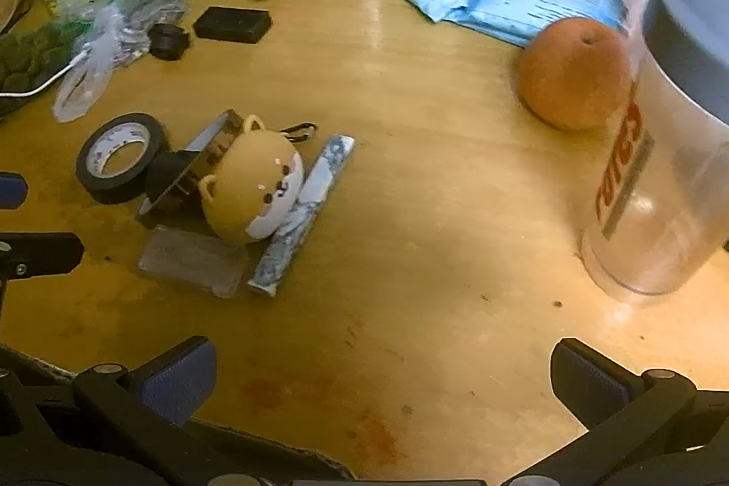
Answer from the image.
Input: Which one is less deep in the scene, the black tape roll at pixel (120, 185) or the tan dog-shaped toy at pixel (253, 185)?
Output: Closer: the tan dog-shaped toy
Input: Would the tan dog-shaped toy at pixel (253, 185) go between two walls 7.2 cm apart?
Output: Yep
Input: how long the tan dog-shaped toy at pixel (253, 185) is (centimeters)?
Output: Looks like 6.8 cm.
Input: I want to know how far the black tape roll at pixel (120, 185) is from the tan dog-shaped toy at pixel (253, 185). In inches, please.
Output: roughly 4.6 in
